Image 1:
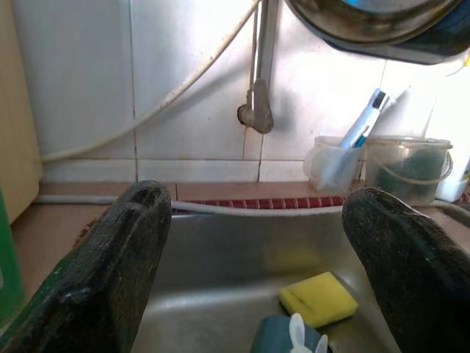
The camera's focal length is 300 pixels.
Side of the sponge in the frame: right.
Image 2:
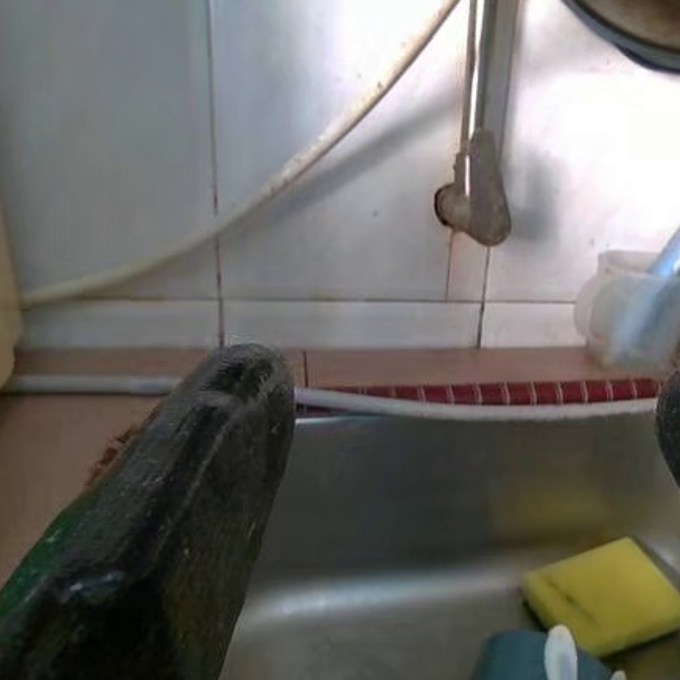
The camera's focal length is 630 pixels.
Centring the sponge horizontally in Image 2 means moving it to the left.
